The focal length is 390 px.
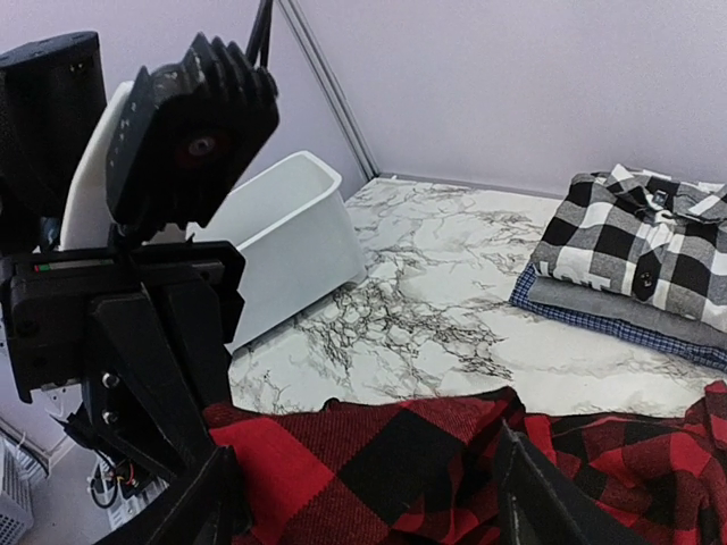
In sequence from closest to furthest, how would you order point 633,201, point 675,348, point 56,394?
point 675,348 → point 633,201 → point 56,394

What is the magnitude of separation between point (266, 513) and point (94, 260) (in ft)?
0.326

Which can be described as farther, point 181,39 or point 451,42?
point 181,39

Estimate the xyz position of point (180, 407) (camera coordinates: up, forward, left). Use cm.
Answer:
(-3.9, 10.0, 5.0)

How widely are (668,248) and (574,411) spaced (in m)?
0.181

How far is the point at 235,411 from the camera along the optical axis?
104mm

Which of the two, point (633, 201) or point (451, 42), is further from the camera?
point (451, 42)

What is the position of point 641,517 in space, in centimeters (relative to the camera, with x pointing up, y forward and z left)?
(-16.5, 17.4, -19.1)

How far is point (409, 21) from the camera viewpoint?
0.567 meters

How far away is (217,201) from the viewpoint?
0.113 metres

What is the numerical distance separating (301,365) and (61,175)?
438 millimetres

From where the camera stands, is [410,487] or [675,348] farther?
[675,348]

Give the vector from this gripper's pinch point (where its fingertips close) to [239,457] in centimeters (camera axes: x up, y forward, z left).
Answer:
(0.1, 0.1, 3.2)

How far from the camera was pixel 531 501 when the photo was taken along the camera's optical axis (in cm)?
6.9

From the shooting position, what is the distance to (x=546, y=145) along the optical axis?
0.543 metres

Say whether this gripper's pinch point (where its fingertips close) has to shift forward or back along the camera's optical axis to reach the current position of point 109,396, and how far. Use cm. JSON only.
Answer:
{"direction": "forward", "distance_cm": 1.9}

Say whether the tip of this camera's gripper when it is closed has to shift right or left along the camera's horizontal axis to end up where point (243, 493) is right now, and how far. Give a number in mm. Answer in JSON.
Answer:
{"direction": "left", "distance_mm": 32}

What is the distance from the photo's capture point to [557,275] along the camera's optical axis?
376 mm

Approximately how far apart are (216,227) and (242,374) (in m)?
0.307

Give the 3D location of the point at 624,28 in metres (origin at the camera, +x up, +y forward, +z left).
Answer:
(0.289, 0.331, -0.325)

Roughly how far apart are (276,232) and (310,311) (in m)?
0.168

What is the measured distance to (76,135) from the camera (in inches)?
5.14

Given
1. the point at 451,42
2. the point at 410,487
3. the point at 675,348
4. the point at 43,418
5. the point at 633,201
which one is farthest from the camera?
the point at 43,418

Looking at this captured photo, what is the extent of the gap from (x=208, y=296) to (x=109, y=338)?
0.039 metres

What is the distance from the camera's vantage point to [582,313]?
1.220 feet

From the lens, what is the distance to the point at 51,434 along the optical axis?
1.972 ft

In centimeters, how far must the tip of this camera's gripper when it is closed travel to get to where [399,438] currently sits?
1.4
